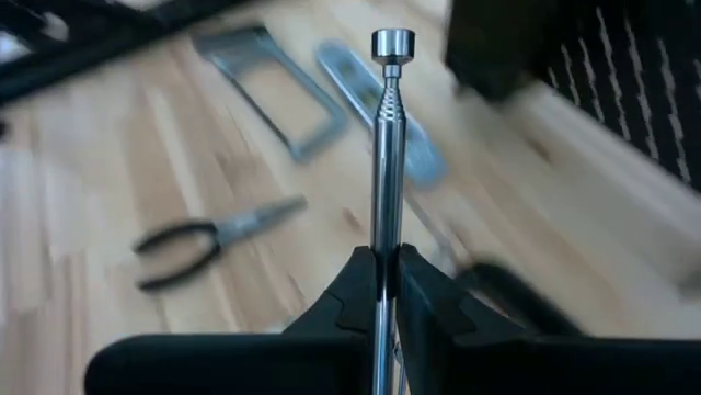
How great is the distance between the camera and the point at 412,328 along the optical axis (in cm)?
7.9

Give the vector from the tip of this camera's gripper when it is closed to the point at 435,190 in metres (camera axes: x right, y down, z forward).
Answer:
(0.065, -0.026, 0.213)

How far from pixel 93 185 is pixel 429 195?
1.135 ft

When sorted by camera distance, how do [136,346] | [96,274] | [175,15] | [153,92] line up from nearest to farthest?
1. [136,346]
2. [96,274]
3. [153,92]
4. [175,15]

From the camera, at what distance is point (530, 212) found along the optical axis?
301 millimetres

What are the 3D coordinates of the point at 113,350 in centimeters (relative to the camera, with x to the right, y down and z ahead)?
(-2.4, 1.5, 3.4)

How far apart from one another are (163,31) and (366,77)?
306 mm

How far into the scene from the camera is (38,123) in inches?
16.92

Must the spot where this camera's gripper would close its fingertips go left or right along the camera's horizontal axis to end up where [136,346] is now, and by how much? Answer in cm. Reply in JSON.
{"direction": "left", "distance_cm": 3.2}

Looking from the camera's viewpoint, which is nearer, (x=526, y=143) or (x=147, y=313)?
(x=147, y=313)

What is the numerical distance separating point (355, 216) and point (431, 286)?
0.791 feet

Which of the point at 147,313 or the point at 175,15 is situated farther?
the point at 175,15

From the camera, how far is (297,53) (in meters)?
0.44

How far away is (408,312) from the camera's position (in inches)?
3.22

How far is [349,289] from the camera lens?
2.95 inches

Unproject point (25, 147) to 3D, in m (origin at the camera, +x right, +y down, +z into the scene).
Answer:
(-0.383, -0.060, 0.411)

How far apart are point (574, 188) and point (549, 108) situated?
0.10 meters

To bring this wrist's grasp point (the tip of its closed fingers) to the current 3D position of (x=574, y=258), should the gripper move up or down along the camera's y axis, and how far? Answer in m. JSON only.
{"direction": "down", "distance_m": 0.028}

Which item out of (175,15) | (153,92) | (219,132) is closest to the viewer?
(219,132)

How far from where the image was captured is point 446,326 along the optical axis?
0.06 metres

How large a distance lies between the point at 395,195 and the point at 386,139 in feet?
0.05

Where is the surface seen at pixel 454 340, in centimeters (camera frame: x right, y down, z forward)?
(1.6, 2.3, 5.7)

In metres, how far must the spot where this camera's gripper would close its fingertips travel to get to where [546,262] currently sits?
0.22

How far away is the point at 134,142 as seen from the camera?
0.40m

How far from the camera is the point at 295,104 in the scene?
396mm

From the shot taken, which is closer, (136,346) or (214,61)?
(136,346)

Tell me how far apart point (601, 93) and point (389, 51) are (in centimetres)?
28.9
